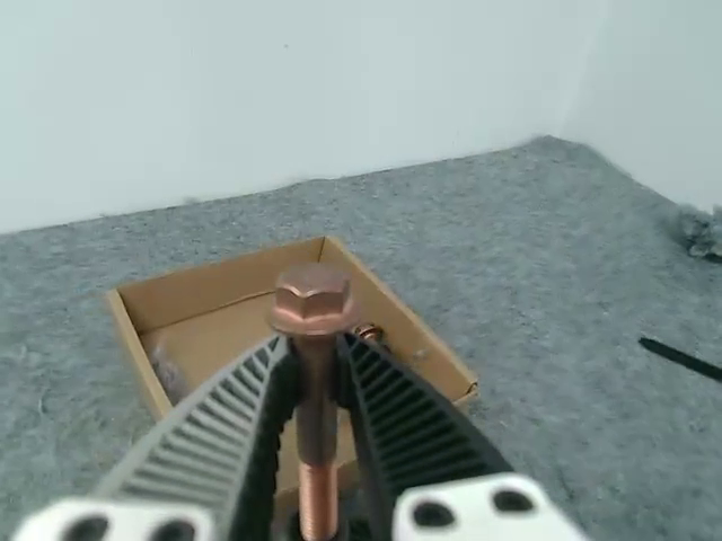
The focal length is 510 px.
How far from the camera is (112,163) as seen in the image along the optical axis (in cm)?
51.7

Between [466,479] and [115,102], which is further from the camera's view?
[115,102]

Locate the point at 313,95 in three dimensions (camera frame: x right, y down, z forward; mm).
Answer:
(-43, -201, 590)

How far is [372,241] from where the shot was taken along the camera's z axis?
0.562m

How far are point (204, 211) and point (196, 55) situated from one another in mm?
159

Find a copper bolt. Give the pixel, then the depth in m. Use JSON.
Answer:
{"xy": [311, 302], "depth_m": 0.112}

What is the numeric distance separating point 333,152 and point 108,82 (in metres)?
0.273

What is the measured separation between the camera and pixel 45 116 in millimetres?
462

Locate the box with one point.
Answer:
[147,304]

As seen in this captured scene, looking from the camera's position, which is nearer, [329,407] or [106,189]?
[329,407]

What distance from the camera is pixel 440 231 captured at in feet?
1.922

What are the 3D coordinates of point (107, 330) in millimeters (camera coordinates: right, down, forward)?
(-203, 51, 429)

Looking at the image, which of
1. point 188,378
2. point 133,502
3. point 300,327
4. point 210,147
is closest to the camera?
point 133,502

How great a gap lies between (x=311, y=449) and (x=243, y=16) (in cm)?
48.0

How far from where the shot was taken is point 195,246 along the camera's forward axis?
525 mm

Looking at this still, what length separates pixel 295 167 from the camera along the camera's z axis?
637 mm

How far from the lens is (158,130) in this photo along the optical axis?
20.41 inches

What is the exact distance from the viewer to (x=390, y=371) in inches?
4.28

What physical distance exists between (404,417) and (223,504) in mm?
35
